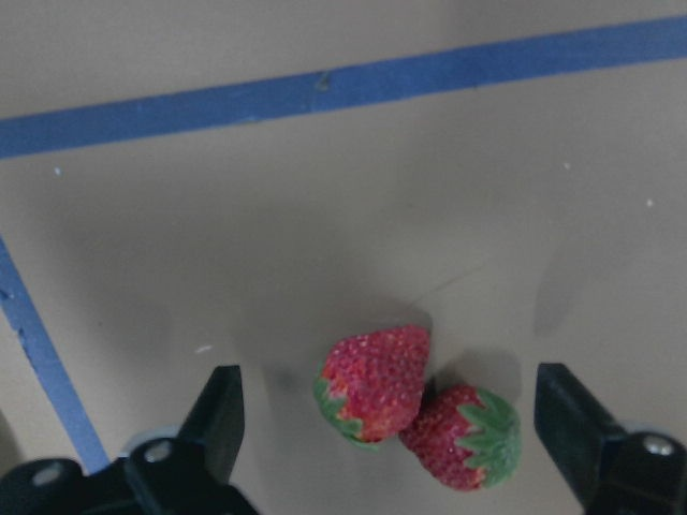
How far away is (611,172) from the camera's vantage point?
0.455 ft

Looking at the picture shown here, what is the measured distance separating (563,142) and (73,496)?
0.453ft

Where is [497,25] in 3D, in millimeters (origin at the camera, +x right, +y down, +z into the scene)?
(35, -55, 120)

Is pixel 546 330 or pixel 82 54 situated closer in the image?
pixel 82 54

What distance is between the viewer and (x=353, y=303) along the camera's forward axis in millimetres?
153

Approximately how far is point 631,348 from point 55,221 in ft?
0.595

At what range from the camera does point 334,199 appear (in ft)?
0.453

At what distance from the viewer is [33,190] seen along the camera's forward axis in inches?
5.22

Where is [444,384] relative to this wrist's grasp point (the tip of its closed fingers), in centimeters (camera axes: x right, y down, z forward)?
(2.0, 0.5, 1.0)

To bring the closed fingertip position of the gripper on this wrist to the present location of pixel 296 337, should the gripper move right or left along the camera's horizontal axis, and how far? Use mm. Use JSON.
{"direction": "left", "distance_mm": 29}

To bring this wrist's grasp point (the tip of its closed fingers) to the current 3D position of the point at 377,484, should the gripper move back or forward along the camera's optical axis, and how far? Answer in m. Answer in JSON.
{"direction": "forward", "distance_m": 0.031}

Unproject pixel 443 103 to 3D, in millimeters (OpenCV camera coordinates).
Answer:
(23, -39, 128)

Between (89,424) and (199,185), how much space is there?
0.319 feet

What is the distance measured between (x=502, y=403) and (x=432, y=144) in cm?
8.4

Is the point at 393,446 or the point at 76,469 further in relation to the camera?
the point at 393,446

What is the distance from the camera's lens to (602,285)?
15.5 cm

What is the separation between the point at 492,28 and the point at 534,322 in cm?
8.9

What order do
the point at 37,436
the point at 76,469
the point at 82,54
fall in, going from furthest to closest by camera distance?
the point at 37,436 → the point at 82,54 → the point at 76,469

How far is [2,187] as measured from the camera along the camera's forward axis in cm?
13.2

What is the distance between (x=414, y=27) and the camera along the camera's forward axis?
12.0 centimetres

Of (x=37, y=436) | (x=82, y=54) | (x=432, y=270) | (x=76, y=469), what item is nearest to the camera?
(x=76, y=469)

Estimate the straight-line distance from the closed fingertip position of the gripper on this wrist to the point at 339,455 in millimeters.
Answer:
44

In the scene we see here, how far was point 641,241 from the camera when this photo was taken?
14.9 cm

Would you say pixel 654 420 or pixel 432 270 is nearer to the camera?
pixel 432 270

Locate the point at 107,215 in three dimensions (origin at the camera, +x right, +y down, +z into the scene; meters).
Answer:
(-0.066, -0.011, 0.137)

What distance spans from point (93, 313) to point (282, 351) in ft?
0.189

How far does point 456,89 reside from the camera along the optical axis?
0.127 m
